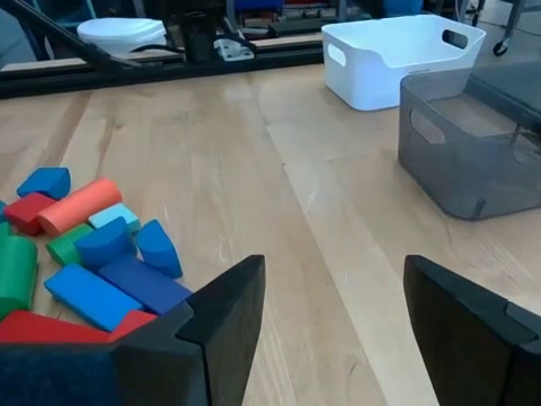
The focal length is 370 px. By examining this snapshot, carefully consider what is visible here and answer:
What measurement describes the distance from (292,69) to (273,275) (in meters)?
0.452

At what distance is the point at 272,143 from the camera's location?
426 mm

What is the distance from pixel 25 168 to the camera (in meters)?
0.415

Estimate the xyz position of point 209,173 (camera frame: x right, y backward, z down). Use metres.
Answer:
(-0.063, -0.387, -0.031)

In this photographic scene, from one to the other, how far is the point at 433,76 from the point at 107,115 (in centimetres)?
41.5

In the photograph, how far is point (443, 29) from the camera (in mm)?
521

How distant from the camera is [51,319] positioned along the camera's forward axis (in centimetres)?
23.6

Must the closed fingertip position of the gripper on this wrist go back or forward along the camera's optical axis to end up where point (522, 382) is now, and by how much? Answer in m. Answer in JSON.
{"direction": "back", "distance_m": 0.054}

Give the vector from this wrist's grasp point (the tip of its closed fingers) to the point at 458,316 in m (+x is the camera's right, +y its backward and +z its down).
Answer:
(0.019, 0.036, 0.004)

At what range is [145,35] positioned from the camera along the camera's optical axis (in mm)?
1728

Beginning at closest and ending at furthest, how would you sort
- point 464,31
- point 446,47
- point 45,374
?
1. point 45,374
2. point 464,31
3. point 446,47

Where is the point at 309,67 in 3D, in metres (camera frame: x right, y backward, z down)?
(0.068, -0.624, -0.234)

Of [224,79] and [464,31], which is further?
[224,79]

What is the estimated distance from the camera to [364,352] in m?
0.219

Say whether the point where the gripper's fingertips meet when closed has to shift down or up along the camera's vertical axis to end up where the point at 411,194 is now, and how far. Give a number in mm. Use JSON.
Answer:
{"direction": "up", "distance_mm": 27}

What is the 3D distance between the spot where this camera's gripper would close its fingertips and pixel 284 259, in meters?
0.178

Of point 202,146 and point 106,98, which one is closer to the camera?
point 202,146

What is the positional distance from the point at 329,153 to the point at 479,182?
0.165m

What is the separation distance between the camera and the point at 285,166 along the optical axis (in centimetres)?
38.8

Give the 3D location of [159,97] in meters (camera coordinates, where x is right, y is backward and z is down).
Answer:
(-0.163, -0.554, -0.156)

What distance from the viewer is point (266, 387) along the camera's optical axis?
0.209 m

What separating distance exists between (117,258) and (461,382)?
257 mm

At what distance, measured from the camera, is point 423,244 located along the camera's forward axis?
0.286m

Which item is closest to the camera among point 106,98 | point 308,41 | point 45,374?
point 45,374

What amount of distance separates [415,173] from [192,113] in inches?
12.12

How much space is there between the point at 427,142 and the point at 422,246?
0.091 metres

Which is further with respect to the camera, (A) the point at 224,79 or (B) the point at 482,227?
(A) the point at 224,79
